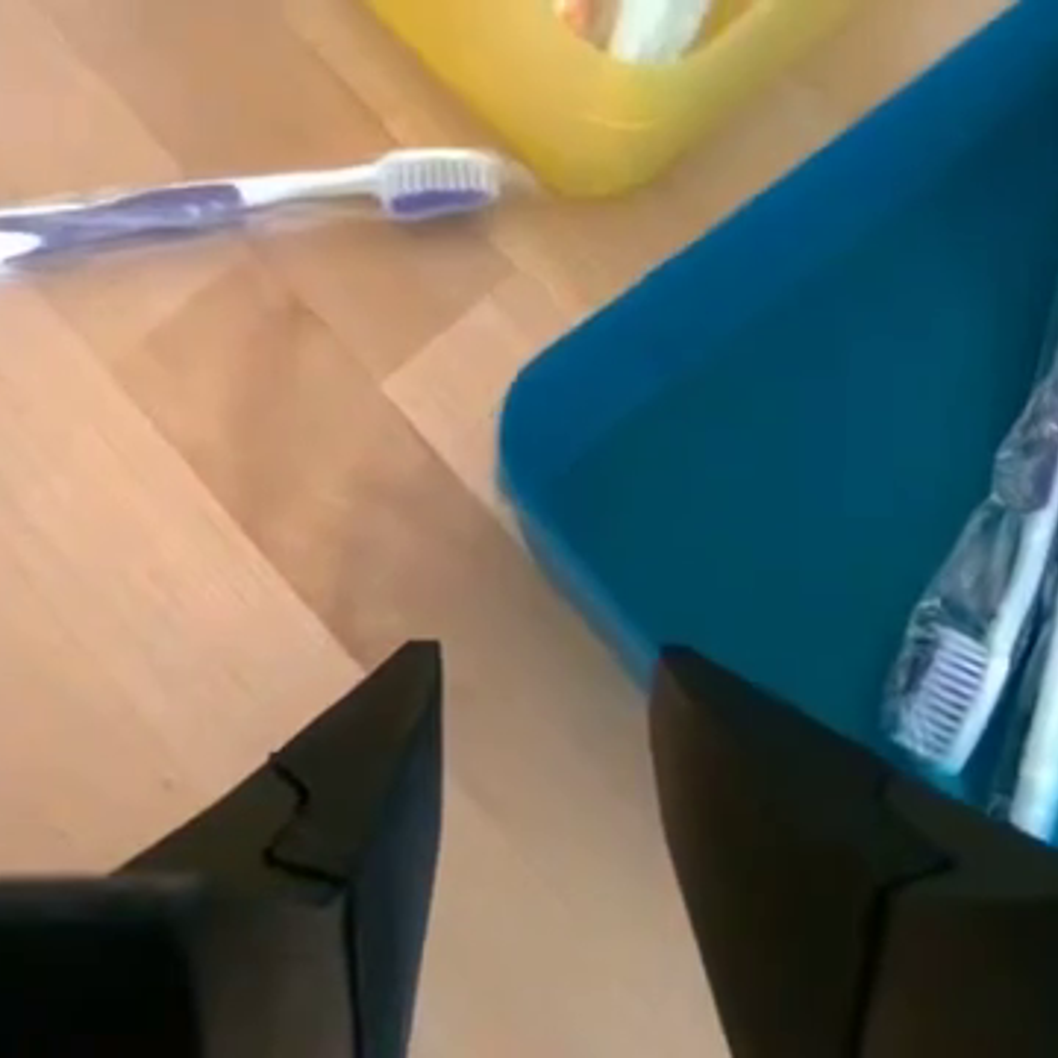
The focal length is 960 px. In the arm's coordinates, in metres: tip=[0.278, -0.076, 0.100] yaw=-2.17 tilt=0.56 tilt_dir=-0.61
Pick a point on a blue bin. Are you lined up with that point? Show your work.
Blue bin: pixel (941, 354)
Spot straight below the gripper: (507, 699)
Error right in the image ~ 0.111 m
Error up in the image ~ 0.086 m
Image right, in the arm's axes = (cos(yaw), sin(yaw)) = (cos(-2.17), sin(-2.17)) = (-0.564, -0.826)
Image up, in the arm's axes = (-sin(yaw), cos(yaw)) = (0.826, -0.564)
Move = error right * image right + error up * image up = 0.111 * (-0.564, -0.826) + 0.086 * (0.826, -0.564) = (0.008, -0.140) m
New position = tip + move = (0.278, -0.076) + (0.008, -0.140) = (0.286, -0.216) m
Distance to move = sqrt(0.008**2 + (-0.140)**2) = 0.140 m
Lined up (within 0.02 m)? 0.140 >= 0.02, so no
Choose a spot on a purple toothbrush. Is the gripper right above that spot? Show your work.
Purple toothbrush: pixel (121, 218)
Spot straight below the gripper: (507, 699)
Error right in the image ~ -0.094 m
Error up in the image ~ 0.114 m
Image right, in the arm's axes = (cos(yaw), sin(yaw)) = (cos(-2.17), sin(-2.17)) = (-0.564, -0.826)
Image up, in the arm's axes = (-sin(yaw), cos(yaw)) = (0.826, -0.564)
Move = error right * image right + error up * image up = -0.094 * (-0.564, -0.826) + 0.114 * (0.826, -0.564) = (0.147, 0.013) m
New position = tip + move = (0.278, -0.076) + (0.147, 0.013) = (0.425, -0.063) m
Distance to move = sqrt(0.147**2 + 0.013**2) = 0.148 m
Lined up (within 0.02 m)? 0.148 >= 0.02, so no
